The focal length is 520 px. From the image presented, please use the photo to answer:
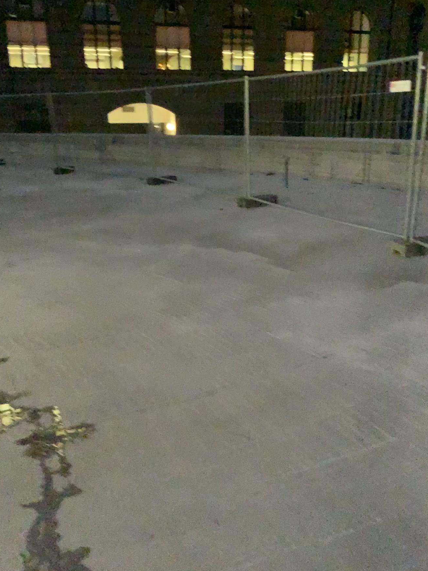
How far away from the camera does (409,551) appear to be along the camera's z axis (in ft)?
5.93

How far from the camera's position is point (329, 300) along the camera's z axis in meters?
4.32

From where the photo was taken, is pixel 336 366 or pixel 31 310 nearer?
pixel 336 366

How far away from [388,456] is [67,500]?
138 centimetres

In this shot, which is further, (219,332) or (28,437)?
(219,332)

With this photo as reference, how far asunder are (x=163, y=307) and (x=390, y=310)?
179 cm

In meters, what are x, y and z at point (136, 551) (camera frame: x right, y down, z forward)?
(-0.27, 0.94, 1.83)

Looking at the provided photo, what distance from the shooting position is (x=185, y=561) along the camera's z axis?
5.87 feet

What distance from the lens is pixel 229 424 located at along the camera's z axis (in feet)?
8.46

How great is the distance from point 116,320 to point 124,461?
173 centimetres

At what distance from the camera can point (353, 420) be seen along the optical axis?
260 centimetres

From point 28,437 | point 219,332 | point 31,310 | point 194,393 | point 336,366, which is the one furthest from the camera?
point 31,310

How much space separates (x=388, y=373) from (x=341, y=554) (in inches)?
57.4

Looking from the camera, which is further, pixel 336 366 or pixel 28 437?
pixel 336 366

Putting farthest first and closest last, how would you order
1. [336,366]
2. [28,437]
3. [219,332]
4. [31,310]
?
[31,310] → [219,332] → [336,366] → [28,437]

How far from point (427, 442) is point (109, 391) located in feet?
5.45

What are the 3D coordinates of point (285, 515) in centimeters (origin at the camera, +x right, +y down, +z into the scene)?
(27, 88, 199)

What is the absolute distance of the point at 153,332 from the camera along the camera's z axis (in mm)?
3696

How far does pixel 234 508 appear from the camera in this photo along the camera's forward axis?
2.02 m

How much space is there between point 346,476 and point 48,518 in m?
1.21

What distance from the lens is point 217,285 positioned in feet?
15.4

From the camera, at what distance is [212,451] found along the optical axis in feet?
7.77

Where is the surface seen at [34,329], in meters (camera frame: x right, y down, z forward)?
(-1.31, 0.32, 3.79)
